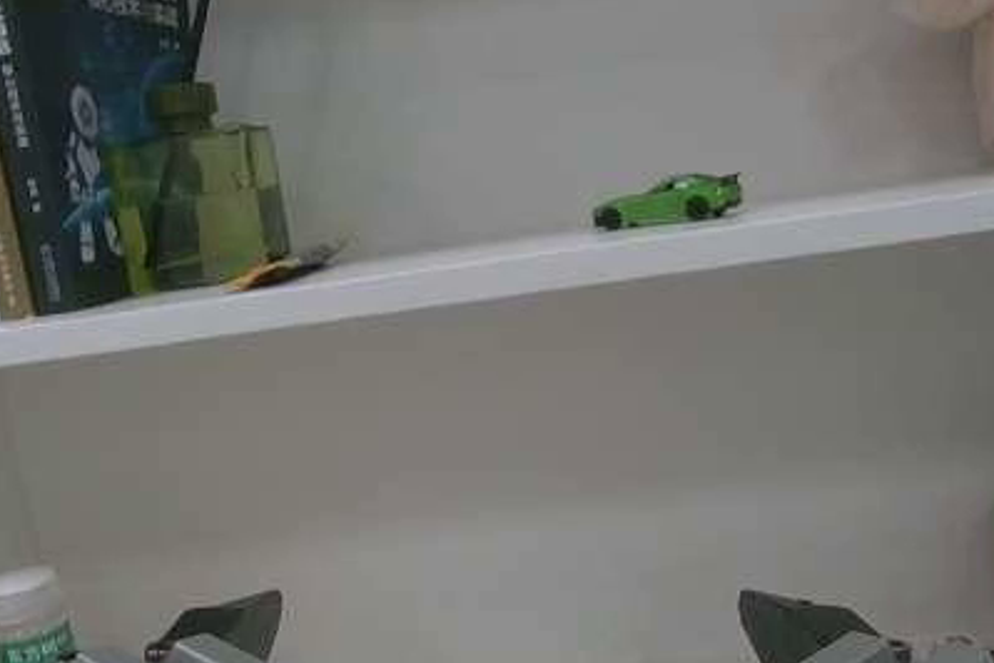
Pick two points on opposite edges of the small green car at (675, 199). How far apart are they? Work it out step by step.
Real size: about 7.9 cm
Edges: (595, 209), (741, 192)
Size in the image = sqrt((741 - 595)^2 + (209 - 192)^2) = 147 px
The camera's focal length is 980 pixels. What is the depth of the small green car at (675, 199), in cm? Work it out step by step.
Distance from the camera = focal length * real size / size in the image = 980 * 7.9 / 147 = 52.7 cm
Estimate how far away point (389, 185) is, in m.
0.69
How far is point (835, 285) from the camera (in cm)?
68.9
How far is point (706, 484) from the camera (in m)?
0.72
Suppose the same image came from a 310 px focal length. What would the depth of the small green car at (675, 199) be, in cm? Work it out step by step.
Distance from the camera = focal length * real size / size in the image = 310 * 7.9 / 147 = 16.7 cm
